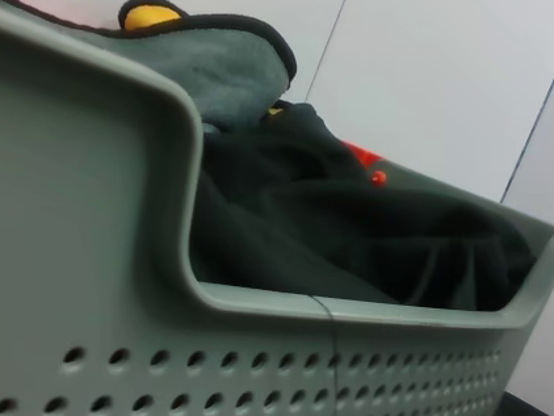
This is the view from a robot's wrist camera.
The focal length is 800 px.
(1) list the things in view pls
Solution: A grey-green plastic basket, black cloth, grey fabric with black edging, bits of yellow and red, and a white wall.
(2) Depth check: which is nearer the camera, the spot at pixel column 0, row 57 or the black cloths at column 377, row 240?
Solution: the spot at pixel column 0, row 57
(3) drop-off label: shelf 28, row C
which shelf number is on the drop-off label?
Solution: The label says shelf 28.
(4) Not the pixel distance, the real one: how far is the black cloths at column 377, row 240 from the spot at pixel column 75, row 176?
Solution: 19.8cm
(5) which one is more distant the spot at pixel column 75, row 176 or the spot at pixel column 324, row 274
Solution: the spot at pixel column 324, row 274
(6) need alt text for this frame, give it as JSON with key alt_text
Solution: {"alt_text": "Grey-green perforated plastic basket filled with dark and grey fabric items"}
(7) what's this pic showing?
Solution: A close-up of a grey-green plastic basket with small round holes, holding dark cloth and a grey piece of fabric with black edging, against a white wall.
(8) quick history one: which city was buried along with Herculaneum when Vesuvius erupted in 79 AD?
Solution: Pompeii was buried in that eruption.
